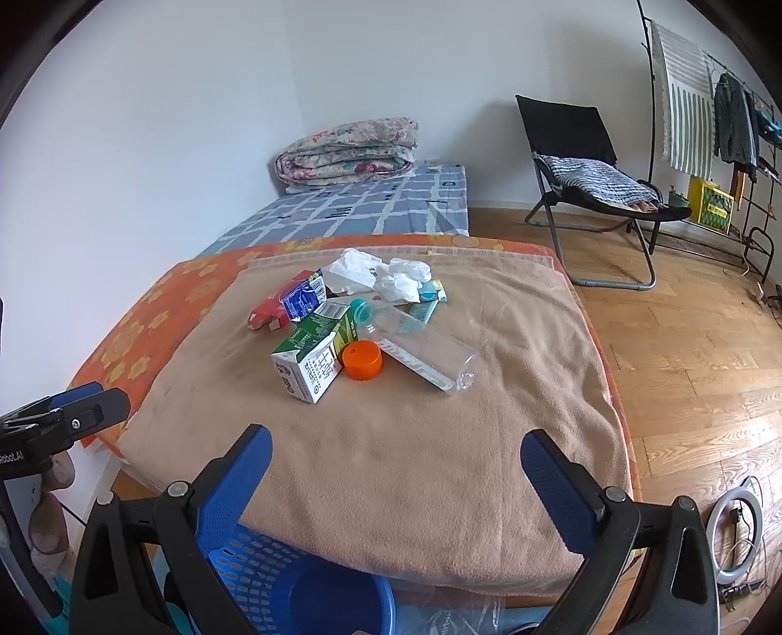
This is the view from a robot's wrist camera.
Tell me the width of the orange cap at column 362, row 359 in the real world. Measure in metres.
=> 0.05 m.
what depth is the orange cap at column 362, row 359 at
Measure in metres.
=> 0.35 m.
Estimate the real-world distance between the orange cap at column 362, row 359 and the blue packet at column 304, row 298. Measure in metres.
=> 0.10 m.
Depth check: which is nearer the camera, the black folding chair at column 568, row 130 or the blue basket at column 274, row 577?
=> The blue basket.
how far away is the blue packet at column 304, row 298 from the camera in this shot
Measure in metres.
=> 0.35 m.
